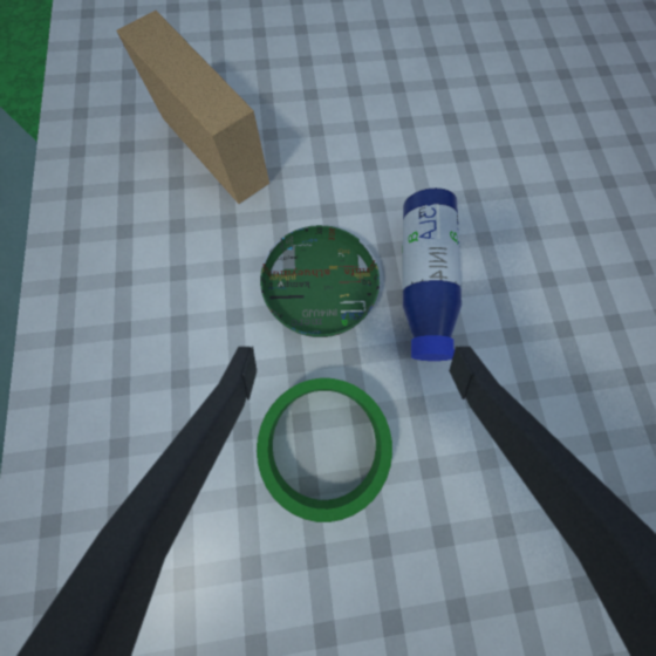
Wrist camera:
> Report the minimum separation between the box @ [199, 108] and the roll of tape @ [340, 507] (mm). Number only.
170
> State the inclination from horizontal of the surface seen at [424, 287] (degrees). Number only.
31
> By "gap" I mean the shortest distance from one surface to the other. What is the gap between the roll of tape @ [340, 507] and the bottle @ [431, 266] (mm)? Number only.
43
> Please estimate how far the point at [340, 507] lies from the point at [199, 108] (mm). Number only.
282
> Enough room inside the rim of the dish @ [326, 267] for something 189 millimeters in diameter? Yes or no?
no
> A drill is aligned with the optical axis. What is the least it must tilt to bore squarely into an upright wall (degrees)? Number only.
75
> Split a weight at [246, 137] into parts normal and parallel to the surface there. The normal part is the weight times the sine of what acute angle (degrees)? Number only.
0
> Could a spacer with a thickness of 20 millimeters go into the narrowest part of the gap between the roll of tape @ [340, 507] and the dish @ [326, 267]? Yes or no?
yes
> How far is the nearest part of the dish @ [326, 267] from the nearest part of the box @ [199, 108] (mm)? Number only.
59
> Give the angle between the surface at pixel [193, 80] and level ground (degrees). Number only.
0
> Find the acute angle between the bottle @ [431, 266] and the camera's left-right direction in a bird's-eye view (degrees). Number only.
86
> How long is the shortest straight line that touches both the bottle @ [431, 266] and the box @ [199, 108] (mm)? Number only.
120
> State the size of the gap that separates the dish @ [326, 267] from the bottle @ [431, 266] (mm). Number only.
18
